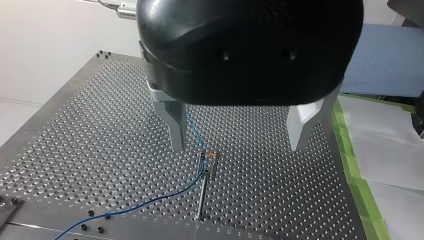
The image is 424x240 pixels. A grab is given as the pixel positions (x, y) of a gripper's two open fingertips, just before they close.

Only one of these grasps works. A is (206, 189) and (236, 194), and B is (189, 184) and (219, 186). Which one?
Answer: B

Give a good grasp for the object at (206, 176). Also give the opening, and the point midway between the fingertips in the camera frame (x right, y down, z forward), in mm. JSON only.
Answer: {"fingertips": [[196, 184], [213, 186]], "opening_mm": 32, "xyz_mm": [-19, 102, 551]}

